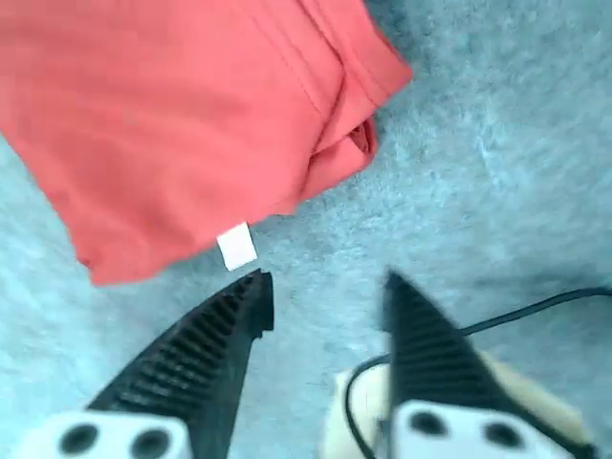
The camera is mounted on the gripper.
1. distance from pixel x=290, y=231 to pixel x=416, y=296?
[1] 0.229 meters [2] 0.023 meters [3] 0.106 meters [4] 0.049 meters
3
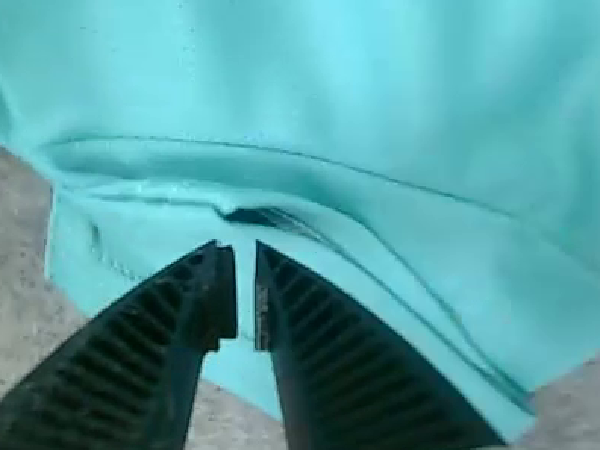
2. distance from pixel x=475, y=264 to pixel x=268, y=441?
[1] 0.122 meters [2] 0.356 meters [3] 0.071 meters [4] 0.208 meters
3
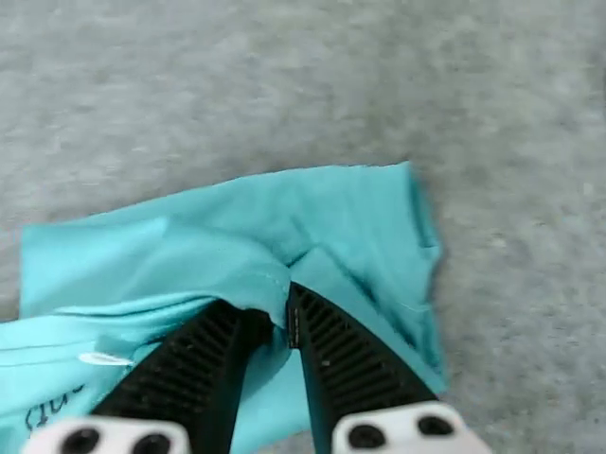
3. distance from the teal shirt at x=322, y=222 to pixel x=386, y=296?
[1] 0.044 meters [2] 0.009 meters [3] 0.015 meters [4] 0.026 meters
1
